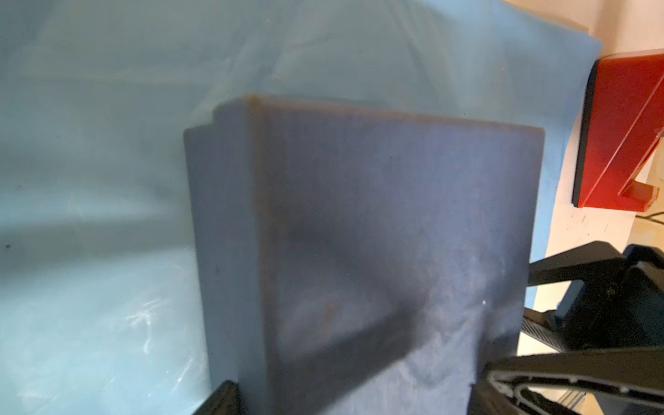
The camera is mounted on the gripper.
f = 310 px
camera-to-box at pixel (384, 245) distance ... 9.2 centimetres
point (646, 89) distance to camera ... 26.5 centimetres
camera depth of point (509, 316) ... 14.0 centimetres
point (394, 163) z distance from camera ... 9.1 centimetres
